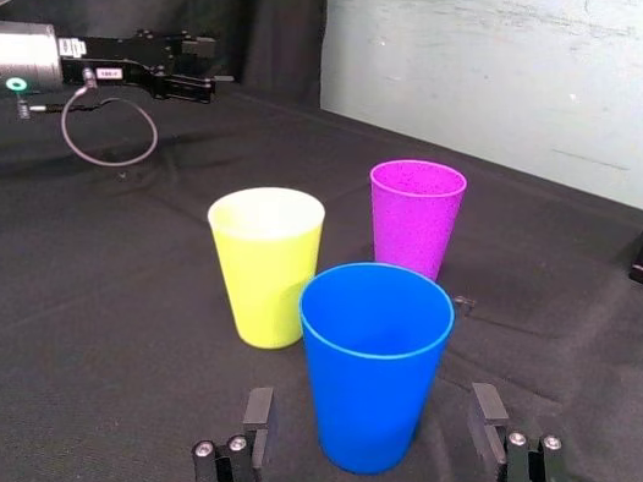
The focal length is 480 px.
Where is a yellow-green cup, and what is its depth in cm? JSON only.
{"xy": [246, 223], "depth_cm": 29.1}
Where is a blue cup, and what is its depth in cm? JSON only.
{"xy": [377, 319], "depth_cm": 23.7}
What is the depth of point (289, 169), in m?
0.544
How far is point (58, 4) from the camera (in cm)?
76.6
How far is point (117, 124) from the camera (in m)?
0.656
